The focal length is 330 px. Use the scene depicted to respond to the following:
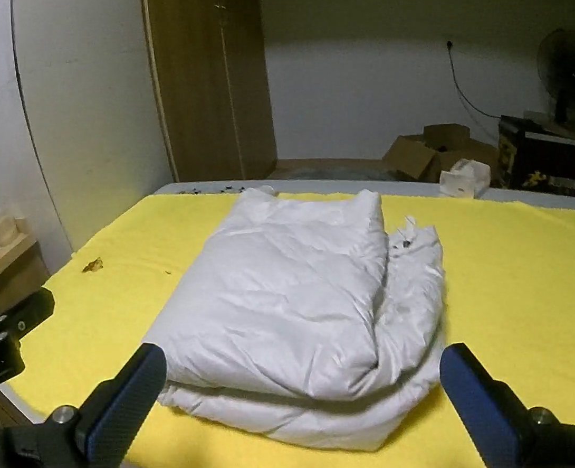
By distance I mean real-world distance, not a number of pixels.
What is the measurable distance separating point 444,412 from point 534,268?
0.354 meters

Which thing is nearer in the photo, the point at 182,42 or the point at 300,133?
the point at 182,42

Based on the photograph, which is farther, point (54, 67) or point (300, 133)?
point (300, 133)

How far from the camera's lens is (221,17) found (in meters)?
1.197

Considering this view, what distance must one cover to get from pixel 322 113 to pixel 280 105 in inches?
9.89

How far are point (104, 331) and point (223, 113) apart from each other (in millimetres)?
1106

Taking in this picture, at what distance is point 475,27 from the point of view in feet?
4.035

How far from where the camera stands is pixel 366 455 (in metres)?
0.241

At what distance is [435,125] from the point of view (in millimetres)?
1469

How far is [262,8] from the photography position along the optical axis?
150.0 centimetres

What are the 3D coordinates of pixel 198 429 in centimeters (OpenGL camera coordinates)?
(-9.5, -19.9, -28.1)

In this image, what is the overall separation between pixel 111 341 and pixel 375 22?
176.5cm

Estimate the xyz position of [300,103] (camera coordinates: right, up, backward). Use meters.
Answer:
(0.072, 0.753, -1.765)

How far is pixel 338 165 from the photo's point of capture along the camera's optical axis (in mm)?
1891

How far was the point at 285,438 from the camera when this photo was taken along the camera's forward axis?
0.254 metres

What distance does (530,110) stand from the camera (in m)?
1.342

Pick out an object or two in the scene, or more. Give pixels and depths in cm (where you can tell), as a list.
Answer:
- yellow cloth (544, 305): 37.5 cm
- white padded garment (306, 305)

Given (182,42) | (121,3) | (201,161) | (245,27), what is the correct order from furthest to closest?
(245,27)
(201,161)
(182,42)
(121,3)
